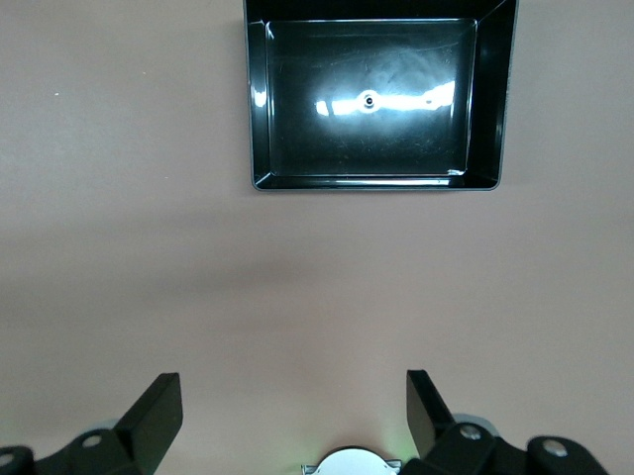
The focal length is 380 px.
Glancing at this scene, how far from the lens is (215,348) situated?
66.2cm

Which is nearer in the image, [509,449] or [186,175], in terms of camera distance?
[509,449]

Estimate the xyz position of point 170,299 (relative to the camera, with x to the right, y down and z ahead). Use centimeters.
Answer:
(-24.9, 10.1, 64.1)

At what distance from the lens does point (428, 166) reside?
1.901 feet

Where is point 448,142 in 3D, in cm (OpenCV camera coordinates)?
(19.2, -14.4, 57.0)

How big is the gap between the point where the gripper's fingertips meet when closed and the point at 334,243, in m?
0.452

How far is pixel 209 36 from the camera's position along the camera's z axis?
0.541m

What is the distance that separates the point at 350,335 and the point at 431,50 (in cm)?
45.8

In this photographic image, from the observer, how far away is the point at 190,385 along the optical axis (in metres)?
0.682

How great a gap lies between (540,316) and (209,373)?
1.880 ft

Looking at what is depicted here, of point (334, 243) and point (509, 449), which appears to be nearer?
point (509, 449)

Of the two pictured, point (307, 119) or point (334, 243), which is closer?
point (307, 119)

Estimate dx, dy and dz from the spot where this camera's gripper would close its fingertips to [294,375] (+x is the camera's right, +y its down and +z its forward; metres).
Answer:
(-0.033, 0.180, 0.508)

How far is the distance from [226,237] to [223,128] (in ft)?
0.556

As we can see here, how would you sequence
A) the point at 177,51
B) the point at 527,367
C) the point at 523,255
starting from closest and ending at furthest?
the point at 177,51
the point at 523,255
the point at 527,367

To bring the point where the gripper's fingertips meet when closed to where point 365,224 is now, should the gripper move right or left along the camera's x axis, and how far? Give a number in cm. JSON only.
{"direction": "right", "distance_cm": 8.2}

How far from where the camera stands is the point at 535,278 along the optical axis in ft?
2.020

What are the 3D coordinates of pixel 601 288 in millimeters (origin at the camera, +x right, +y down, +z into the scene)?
(459, 80, 617)

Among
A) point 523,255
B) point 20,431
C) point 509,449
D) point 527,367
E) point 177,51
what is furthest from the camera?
point 20,431

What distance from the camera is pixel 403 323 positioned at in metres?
0.641

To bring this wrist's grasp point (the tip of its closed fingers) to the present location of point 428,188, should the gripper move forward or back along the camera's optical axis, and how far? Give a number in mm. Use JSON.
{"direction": "forward", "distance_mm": 387}

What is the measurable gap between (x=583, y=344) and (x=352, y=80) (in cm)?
57.9

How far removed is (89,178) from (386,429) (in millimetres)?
662

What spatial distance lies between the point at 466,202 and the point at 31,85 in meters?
0.675

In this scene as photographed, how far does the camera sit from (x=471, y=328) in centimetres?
64.0

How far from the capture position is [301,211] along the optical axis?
1.967 ft

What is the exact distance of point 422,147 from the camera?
573 mm
